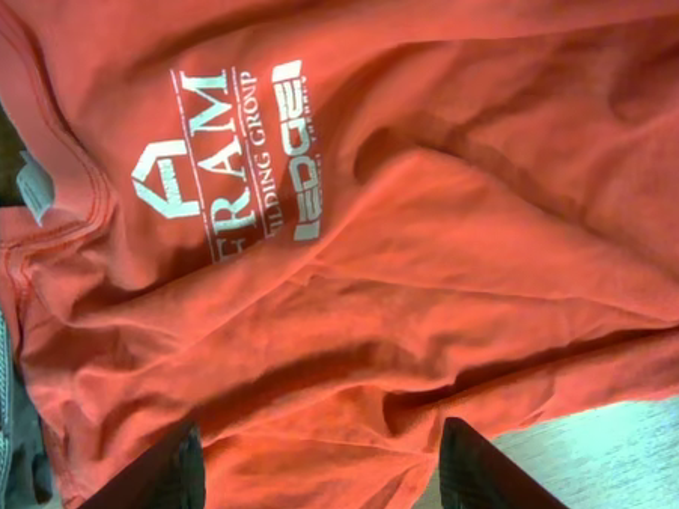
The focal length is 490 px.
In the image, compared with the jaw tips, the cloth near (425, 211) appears higher.
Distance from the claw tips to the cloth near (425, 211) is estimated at 7.5 in.
